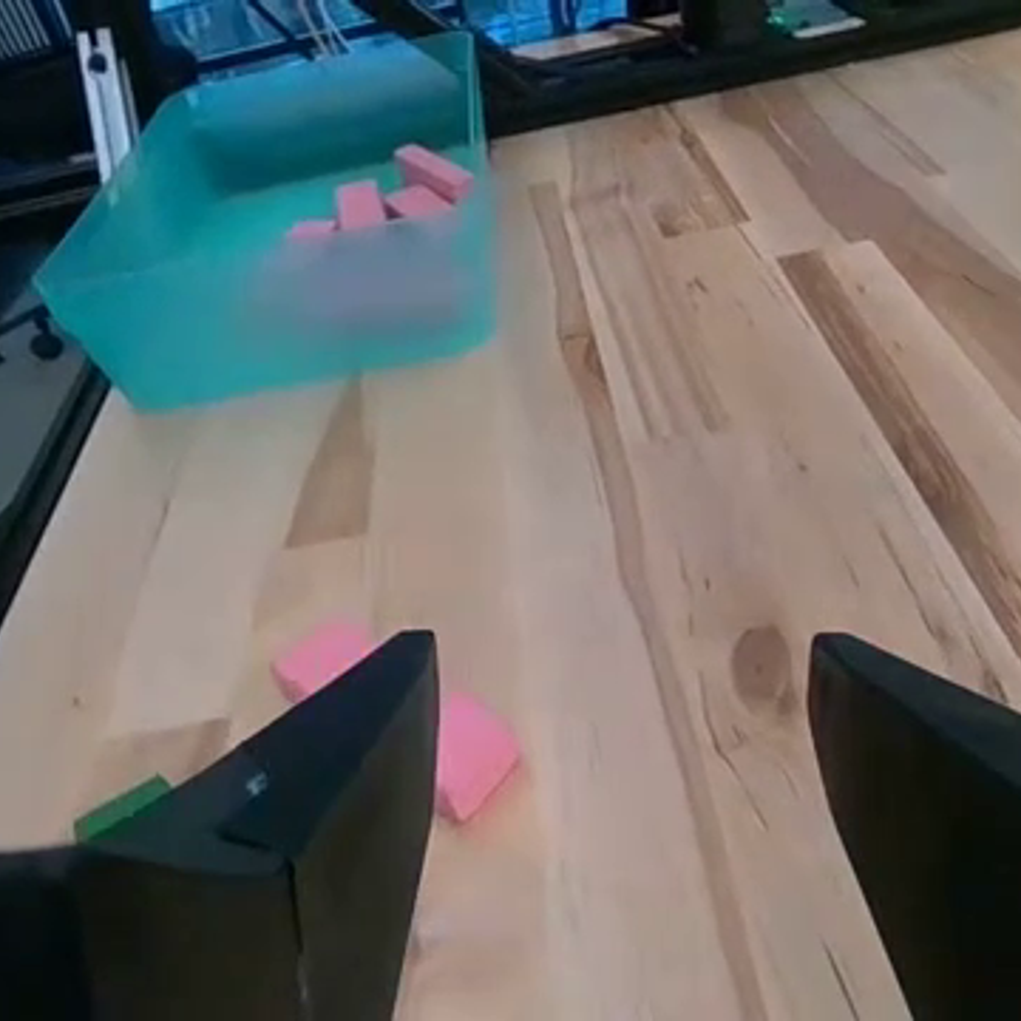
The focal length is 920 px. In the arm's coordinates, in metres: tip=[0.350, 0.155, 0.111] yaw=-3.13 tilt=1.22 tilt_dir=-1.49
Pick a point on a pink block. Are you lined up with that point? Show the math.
Pink block: pixel (475, 761)
Where the gripper would land if it went straight down: below the picture
Error right in the picture ≈ -0.055 m
Error up in the picture ≈ 0.066 m
Picture right, in the arm's axes = (cos(yaw), sin(yaw)) = (cos(-3.13), sin(-3.13)) = (-1.000, -0.012)
Picture up, in the arm's axes = (-sin(yaw), cos(yaw)) = (0.012, -1.000)
Move = error right × picture right + error up × picture up = -0.055 × (-1.000, -0.012) + 0.066 × (0.012, -1.000) = (0.056, -0.065) m
Goal = tip + move = (0.350, 0.155) + (0.056, -0.065) = (0.406, 0.090) m
Length of the move = √(0.056² + (-0.065)²) = 0.086 m
Lined up (within 0.02 m)? 0.086 ≥ 0.02, so no
